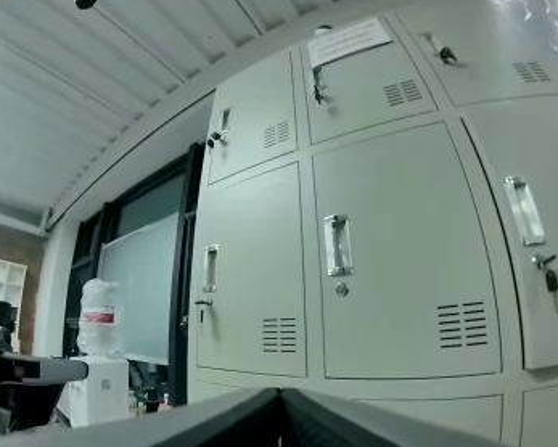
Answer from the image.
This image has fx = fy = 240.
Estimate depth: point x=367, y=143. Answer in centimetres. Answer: 45.4 cm, roughly.
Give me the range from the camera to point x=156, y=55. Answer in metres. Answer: About 1.654 m from the camera.
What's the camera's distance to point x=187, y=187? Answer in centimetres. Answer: 195.0 cm from the camera.
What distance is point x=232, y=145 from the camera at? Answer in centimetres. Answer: Looks like 65.8 cm.
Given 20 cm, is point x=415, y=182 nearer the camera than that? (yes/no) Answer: No
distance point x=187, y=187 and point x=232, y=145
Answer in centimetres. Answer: Estimated: 143.7 cm.
